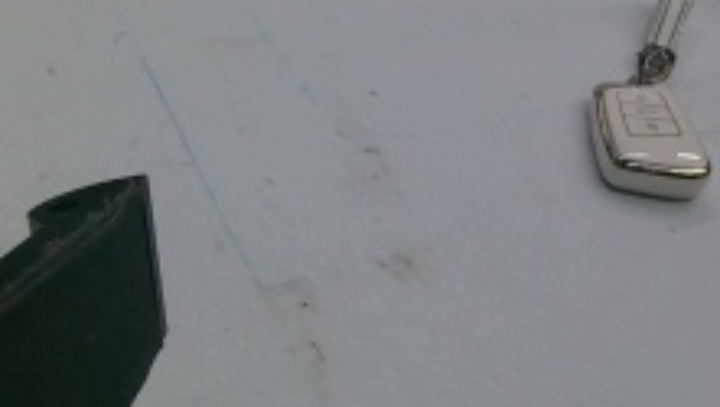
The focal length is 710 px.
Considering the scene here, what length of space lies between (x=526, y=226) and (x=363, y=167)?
0.197 feet

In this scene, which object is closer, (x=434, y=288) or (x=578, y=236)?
(x=434, y=288)

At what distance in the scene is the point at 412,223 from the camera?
0.762 feet

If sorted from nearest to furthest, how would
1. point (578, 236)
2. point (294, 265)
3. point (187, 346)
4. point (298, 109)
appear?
point (187, 346), point (294, 265), point (578, 236), point (298, 109)

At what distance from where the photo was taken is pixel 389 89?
11.48 inches

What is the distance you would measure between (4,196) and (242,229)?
0.069 metres

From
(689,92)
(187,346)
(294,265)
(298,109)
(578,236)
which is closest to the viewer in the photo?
(187,346)

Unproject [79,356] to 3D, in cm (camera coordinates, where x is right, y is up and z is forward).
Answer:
(-2.8, -1.6, 7.6)

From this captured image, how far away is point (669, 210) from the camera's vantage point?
0.257 meters

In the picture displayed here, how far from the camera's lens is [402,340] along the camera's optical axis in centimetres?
19.7

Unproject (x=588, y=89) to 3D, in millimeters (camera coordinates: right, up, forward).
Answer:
(105, 53, 316)

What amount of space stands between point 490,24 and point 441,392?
22.1 cm

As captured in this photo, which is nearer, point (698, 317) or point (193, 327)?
point (193, 327)

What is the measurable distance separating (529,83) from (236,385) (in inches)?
7.73

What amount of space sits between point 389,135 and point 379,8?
0.107m

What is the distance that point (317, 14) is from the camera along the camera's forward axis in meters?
0.331

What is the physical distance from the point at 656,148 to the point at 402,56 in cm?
11.7

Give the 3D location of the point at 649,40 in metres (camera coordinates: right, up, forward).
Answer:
(0.150, 0.084, 0.350)

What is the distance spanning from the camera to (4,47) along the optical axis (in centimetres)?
27.5

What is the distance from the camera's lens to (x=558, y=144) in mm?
278

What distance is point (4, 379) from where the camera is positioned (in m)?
0.064

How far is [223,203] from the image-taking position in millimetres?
227

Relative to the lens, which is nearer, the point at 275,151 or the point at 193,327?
the point at 193,327
